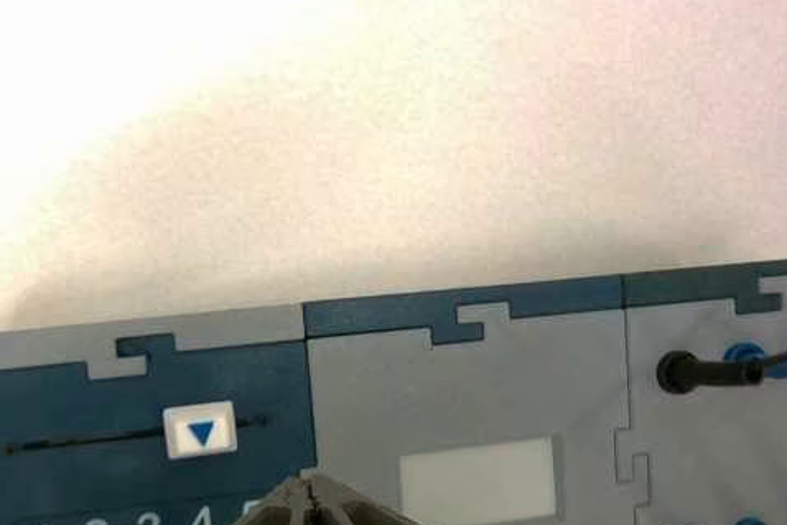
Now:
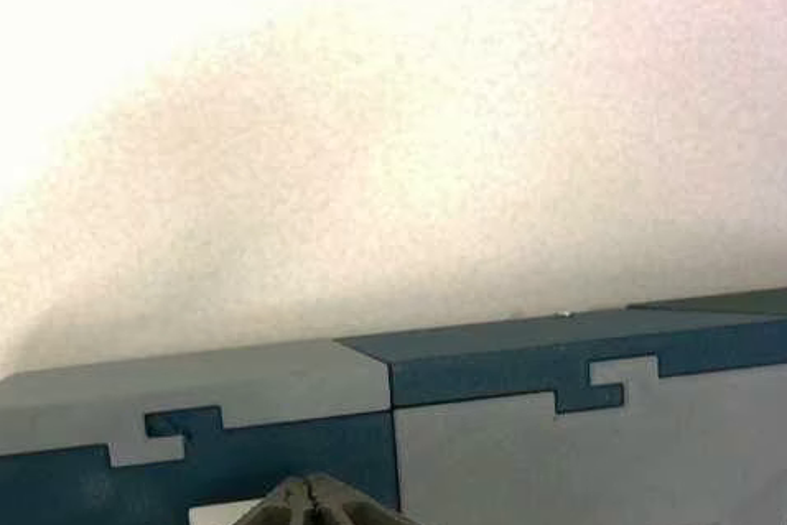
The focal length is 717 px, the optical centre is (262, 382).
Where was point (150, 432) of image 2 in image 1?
[120, 353]
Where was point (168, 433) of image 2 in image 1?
[133, 354]
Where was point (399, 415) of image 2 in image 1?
[311, 344]
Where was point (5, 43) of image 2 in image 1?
[5, 66]
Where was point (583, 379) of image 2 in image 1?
[452, 318]
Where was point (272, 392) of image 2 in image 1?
[213, 324]
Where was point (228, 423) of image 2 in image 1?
[179, 347]
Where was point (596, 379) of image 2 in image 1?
[462, 318]
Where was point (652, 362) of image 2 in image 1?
[505, 307]
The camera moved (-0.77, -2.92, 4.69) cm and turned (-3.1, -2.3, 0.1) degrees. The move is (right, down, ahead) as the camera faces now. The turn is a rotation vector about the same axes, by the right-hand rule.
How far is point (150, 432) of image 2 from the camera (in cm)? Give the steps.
Same point in image 1: (120, 353)
Lens distortion: small
Without the rotation = (120, 353) rotated by (3.1, 2.3, -0.1) degrees = (149, 315)
Disparity in y = 315 - 432 = -117 px
Pixels from centre = 315 - 382 = -67 px
Depth = (focal length * move down - pixels from centre * move ahead) / disparity = (717 * (-2.92) - (-67) * 4.69) / (-117) = (-2093.64 - (-314.23)) / (-117) = -1779.41 / (-117) = 15.2 cm
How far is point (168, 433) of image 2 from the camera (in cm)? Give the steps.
Same point in image 1: (133, 354)
Lens distortion: small
Without the rotation = (133, 354) rotated by (3.1, 2.3, -0.1) degrees = (162, 316)
Disparity in y = 316 - 433 = -117 px
Pixels from centre = 316 - 382 = -66 px
Depth = (focal length * move down - pixels from centre * move ahead) / disparity = (717 * (-2.92) - (-66) * 4.69) / (-117) = (-2093.64 - (-309.54)) / (-117) = -1784.1 / (-117) = 15.2 cm
